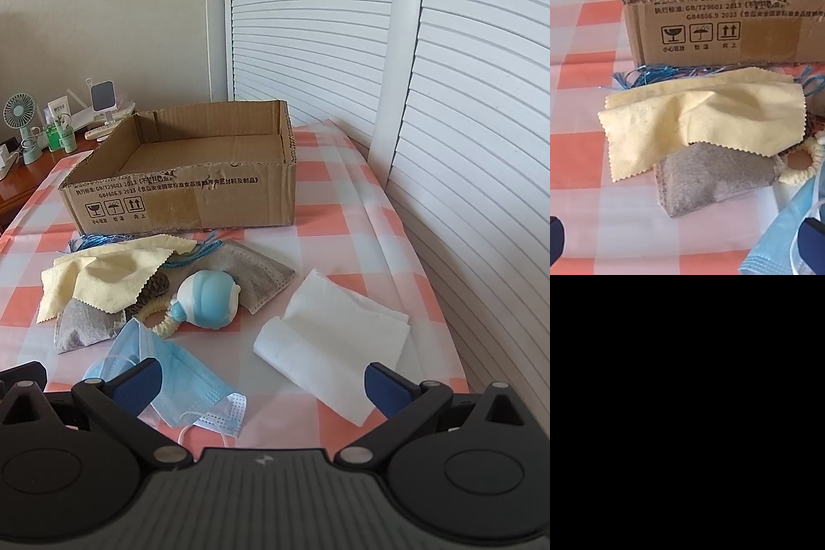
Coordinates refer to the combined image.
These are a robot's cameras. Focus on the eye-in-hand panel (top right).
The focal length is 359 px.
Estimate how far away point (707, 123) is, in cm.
24.8
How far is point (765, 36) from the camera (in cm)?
31.0
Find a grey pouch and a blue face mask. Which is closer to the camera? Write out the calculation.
Grey pouch: at (710, 183), depth ~ 23.7 cm
Blue face mask: at (774, 249), depth ~ 19.5 cm
Depths: 19.5 < 23.7
Closer to the camera: blue face mask
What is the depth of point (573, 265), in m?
0.221
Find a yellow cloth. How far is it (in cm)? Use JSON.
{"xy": [710, 115], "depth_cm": 25.0}
